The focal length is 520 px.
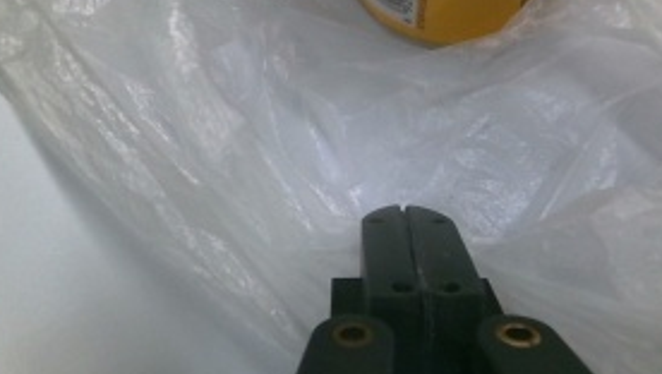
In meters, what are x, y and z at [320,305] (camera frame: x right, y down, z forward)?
(-0.002, 0.022, 0.094)

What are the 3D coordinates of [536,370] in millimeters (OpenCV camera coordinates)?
(25, 22, 61)

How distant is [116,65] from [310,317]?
8.1 centimetres

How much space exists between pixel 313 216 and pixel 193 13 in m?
0.07

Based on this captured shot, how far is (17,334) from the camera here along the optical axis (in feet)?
0.39

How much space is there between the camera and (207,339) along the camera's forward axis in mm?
107

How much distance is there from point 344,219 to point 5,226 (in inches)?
3.41

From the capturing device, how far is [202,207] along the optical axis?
0.350 ft

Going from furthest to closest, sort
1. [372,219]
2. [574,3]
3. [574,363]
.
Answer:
[574,3]
[372,219]
[574,363]

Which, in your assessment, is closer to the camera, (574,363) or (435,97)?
(574,363)

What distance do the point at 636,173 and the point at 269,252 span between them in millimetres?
75

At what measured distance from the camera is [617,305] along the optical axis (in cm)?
9.0

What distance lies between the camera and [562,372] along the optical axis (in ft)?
0.20

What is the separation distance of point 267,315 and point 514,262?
0.05 metres

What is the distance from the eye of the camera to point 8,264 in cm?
12.7

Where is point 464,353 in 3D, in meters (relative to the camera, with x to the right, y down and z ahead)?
(0.020, 0.025, 0.076)

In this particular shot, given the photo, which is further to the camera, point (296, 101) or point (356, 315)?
point (296, 101)

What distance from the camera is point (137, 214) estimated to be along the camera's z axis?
0.11 m

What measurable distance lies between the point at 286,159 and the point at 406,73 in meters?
0.03

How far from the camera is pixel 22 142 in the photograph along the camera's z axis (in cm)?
13.6

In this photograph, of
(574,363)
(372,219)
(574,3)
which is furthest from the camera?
(574,3)

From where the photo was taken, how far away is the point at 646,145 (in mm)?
105

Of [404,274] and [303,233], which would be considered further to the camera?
[303,233]
